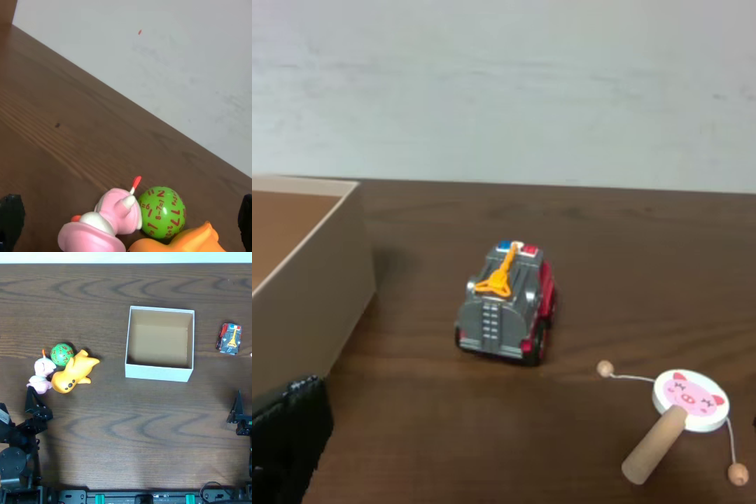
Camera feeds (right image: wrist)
[request] Relative to the gripper, is the red toy truck seen at (509, 303) on the left?
[reply] yes
[request] In the direction the gripper is pointing, how far off is the red toy truck seen at (509, 303)?
[reply] 7.1 inches
[request] Going 10 inches along the direction the fingers point: short of the pig-face rattle drum seen at (676, 415) still?
[reply] no
